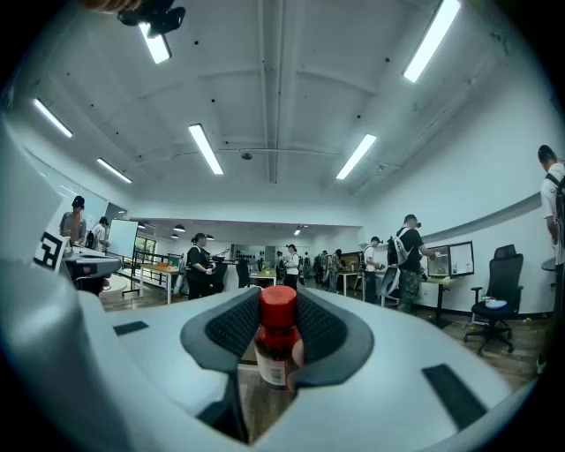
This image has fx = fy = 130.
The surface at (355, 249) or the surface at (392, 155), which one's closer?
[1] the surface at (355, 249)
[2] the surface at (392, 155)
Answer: 2
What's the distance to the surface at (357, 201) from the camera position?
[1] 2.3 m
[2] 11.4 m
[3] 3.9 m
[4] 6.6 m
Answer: 3
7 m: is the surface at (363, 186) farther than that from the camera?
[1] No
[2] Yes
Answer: 1
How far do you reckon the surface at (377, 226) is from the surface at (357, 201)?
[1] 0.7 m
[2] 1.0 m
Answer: 2
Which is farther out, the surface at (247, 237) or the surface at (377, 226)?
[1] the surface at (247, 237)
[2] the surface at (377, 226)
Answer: 1
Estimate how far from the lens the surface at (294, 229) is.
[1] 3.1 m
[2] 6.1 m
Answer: 2
